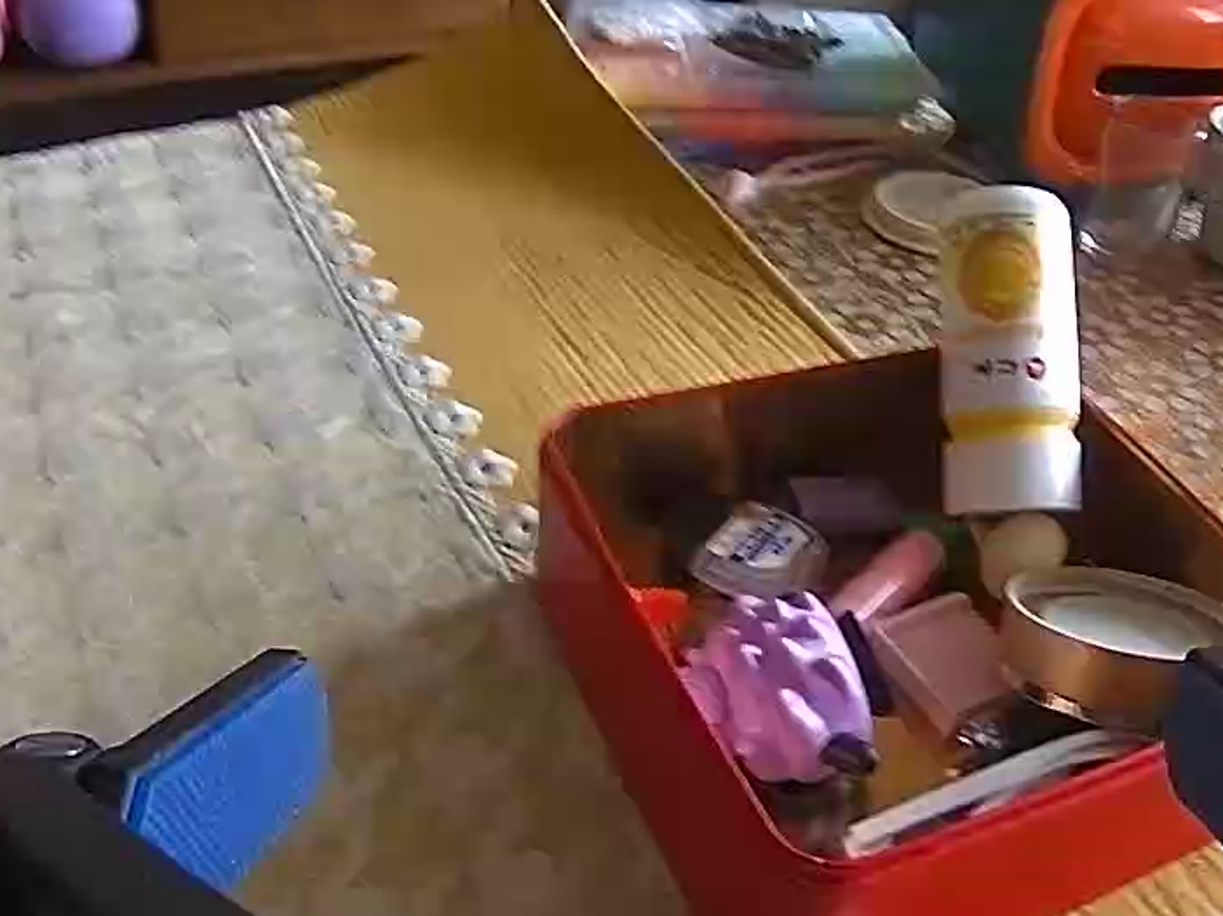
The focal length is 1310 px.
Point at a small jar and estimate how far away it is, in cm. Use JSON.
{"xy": [758, 549], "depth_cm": 40.1}
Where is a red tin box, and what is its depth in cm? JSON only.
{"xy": [851, 915], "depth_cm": 26.6}
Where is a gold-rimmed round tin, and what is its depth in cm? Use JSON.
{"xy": [1121, 627], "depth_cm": 35.7}
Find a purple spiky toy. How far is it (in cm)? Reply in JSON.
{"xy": [781, 688], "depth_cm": 31.9}
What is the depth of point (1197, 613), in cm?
37.2
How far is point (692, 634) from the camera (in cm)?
39.1
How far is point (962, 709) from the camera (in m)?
0.359
